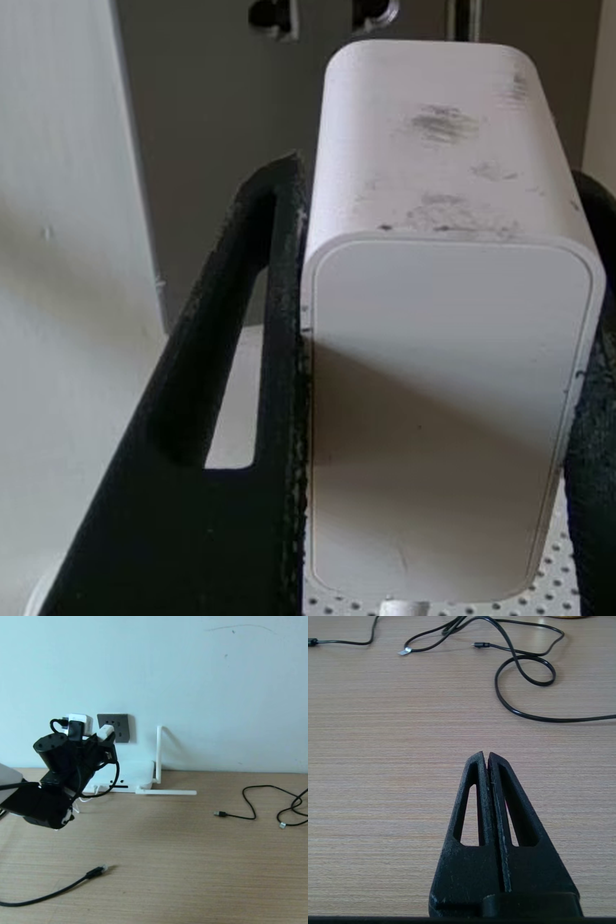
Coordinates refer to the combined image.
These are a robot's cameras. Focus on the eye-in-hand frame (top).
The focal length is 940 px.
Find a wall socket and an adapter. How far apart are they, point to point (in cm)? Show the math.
Wall socket: at (265, 84), depth ~ 16.7 cm
Adapter: at (449, 332), depth ~ 9.6 cm
Difference across the image ~ 4.4 cm
Depth difference = 16.7 - 9.6 = 7.1 cm
Straight-line distance = sqrt(difference across the image**2 + depth difference**2) = sqrt(4.4**2 + 7.1**2) = 8.4 cm
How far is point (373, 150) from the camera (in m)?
0.10
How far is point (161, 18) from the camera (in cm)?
15.8
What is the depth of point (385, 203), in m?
0.09
